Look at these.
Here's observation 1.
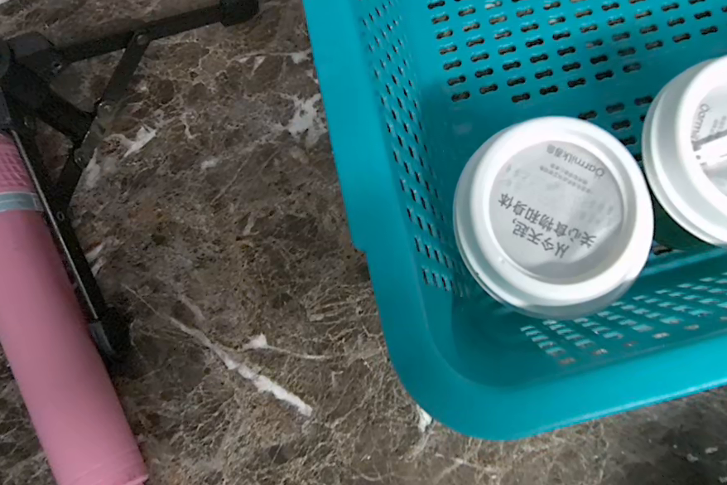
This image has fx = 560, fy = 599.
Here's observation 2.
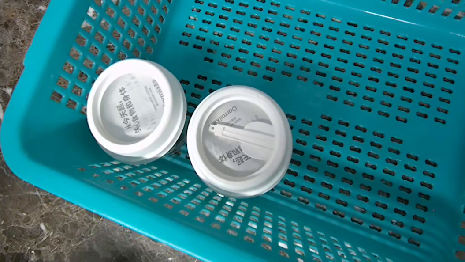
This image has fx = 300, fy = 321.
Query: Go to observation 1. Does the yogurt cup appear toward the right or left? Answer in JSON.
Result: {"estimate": "right"}
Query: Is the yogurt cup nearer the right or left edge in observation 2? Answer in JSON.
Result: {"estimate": "left"}
